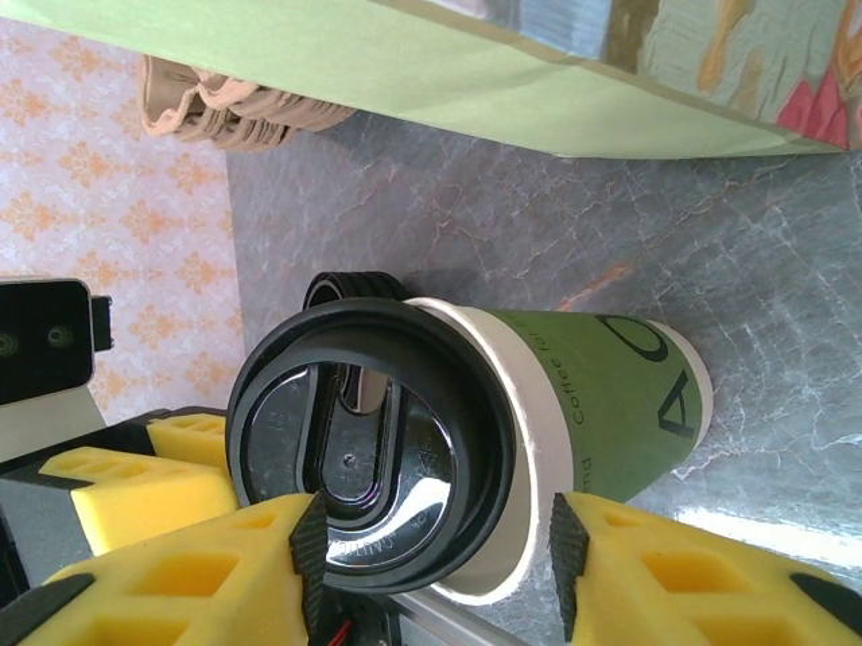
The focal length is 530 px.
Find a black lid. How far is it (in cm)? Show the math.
Position in the image: (414, 471)
Opposite edges: (267, 338), (482, 543)
Size in the image = sqrt((482 - 267)^2 + (543 - 338)^2) = 297 px
True size ≈ 7.7 cm
Depth = focal length * true size / size in the image = 530 * 7.7 / 297 = 13.7 cm
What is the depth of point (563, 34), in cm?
7.9
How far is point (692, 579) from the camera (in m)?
0.07
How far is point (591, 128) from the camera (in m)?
0.13
